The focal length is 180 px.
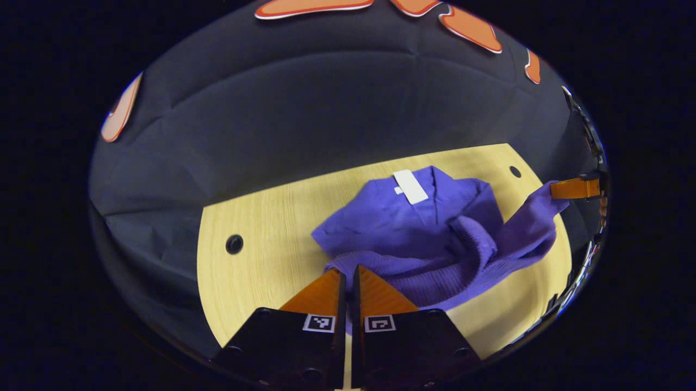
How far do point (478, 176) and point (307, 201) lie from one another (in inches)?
18.85

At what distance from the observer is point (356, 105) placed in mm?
247

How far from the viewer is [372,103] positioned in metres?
0.251

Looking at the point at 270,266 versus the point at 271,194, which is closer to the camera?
the point at 270,266

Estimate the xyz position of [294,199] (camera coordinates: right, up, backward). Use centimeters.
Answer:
(-12.4, -0.1, -39.6)

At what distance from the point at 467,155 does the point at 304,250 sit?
1.847 feet

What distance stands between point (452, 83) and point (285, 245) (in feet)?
1.630

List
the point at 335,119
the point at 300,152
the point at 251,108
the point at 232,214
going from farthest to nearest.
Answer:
the point at 232,214, the point at 300,152, the point at 335,119, the point at 251,108

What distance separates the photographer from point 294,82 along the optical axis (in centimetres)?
18.0

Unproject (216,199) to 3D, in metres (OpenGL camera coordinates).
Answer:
(-0.342, -0.001, -0.361)

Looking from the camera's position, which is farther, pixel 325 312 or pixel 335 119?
pixel 335 119

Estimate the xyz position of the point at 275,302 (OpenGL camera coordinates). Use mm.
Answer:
(-138, -227, -258)

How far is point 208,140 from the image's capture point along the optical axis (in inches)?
8.24

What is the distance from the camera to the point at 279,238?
341 mm

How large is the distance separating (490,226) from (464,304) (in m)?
0.202

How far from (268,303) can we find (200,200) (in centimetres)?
33.4

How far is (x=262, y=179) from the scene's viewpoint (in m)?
0.354

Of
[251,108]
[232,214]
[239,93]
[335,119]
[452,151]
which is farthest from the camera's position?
[452,151]

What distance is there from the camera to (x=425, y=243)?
0.302 meters

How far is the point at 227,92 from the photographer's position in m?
0.151

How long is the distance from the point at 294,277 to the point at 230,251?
0.179 meters

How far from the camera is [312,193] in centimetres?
40.3
